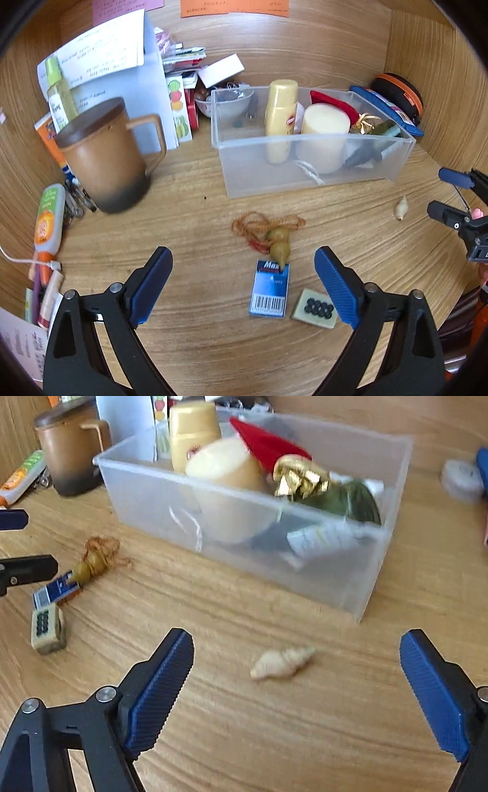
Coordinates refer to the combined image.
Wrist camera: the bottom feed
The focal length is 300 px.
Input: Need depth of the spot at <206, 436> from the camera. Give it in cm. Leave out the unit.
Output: 22.3
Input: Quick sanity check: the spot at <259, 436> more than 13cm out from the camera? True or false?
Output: True.
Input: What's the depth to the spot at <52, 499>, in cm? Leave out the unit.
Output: 33.7
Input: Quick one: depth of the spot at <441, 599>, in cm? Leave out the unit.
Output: 19.5
